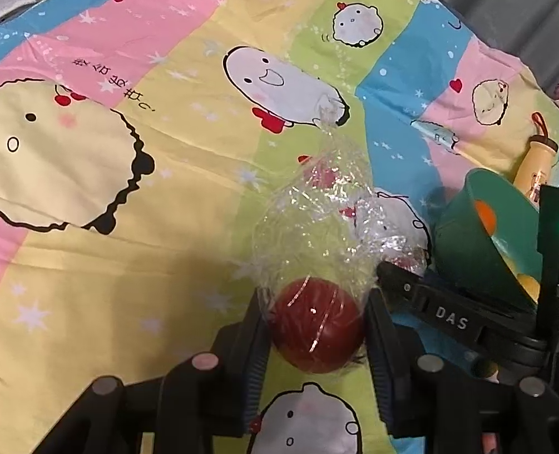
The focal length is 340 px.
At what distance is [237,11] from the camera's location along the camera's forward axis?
0.411 metres

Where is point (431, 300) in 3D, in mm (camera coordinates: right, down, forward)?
(81, 41, 168)

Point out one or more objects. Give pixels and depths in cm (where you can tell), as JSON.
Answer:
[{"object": "dark red round fruit", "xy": [316, 330], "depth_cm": 9.8}, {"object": "clear plastic bag", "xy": [321, 227]}]

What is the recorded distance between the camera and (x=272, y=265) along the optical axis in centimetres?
11.8

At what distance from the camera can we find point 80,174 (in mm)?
192

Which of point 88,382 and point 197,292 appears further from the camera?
point 197,292

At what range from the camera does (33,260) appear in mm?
152

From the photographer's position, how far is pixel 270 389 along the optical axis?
0.577 feet

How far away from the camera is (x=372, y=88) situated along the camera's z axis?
1.626 ft

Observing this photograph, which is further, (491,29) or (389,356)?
(491,29)

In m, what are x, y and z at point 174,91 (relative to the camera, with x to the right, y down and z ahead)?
(-0.097, -0.120, 0.282)

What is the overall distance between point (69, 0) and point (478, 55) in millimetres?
632

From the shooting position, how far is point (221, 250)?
216 millimetres

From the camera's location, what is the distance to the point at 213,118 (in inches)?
11.26

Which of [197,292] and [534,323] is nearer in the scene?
[534,323]

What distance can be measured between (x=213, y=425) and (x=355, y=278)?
0.066 m

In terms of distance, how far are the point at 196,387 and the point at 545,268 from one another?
165 millimetres

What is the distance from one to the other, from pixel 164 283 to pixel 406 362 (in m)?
0.146
